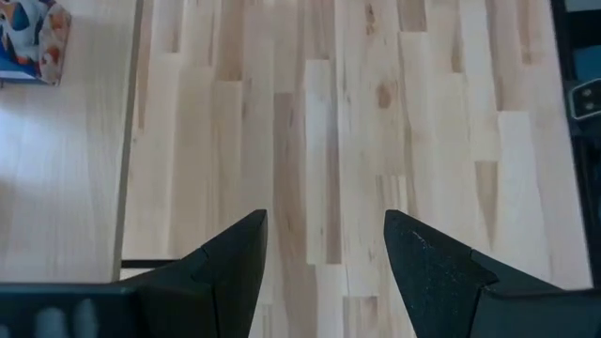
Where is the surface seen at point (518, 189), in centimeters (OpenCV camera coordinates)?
(29.0, 2.3, 40.3)

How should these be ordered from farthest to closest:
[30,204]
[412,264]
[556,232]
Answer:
[556,232], [30,204], [412,264]

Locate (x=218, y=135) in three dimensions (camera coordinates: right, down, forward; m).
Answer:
(-0.115, -0.049, 0.416)

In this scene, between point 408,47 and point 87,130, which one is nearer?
point 87,130

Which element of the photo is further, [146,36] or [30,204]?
[146,36]

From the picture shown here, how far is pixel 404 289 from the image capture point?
0.091 meters

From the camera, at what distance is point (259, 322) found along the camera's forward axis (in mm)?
379

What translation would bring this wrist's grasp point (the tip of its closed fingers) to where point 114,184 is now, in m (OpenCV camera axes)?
(-0.171, -0.008, 0.148)

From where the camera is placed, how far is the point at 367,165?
1.344ft

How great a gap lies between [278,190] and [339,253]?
0.114 metres

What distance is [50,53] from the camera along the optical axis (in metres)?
0.259

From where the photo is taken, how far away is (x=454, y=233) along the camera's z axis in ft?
1.297

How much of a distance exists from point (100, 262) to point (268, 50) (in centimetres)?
33.3

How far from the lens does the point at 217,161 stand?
411mm

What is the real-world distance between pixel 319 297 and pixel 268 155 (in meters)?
0.195

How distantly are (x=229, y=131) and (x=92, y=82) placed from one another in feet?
0.568

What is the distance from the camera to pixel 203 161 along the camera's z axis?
0.411m

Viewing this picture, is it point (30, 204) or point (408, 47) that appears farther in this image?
point (408, 47)

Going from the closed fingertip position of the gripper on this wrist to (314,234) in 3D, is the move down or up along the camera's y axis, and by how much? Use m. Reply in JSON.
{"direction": "down", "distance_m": 0.062}

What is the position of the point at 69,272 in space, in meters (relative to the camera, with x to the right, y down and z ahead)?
(-0.190, 0.083, 0.246)

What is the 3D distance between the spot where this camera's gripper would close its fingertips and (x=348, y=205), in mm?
297

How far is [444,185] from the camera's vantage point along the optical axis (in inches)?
15.95

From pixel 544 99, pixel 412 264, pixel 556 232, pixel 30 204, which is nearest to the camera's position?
pixel 412 264

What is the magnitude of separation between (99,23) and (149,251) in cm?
26.7

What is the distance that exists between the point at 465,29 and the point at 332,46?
19.6cm

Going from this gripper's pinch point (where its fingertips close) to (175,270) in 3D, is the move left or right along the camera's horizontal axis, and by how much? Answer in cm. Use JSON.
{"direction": "left", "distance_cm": 3.7}

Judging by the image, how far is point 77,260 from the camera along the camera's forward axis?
247mm
